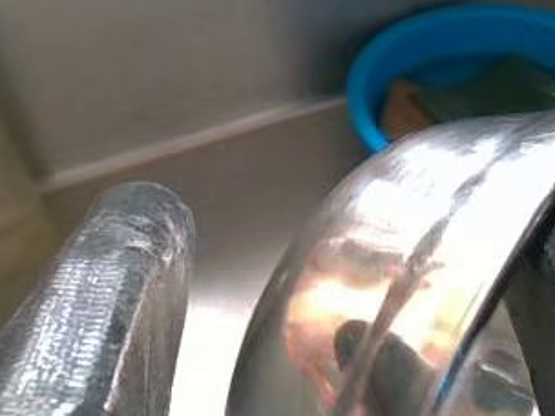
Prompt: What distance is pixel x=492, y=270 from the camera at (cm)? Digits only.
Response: 8.2

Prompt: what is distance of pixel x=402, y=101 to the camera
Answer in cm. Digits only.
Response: 42.8

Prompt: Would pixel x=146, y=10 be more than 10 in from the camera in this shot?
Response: Yes

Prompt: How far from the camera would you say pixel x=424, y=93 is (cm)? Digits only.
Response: 43.3

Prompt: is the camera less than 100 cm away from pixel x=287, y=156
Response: Yes

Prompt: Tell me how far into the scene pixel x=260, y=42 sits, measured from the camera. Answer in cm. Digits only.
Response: 42.8

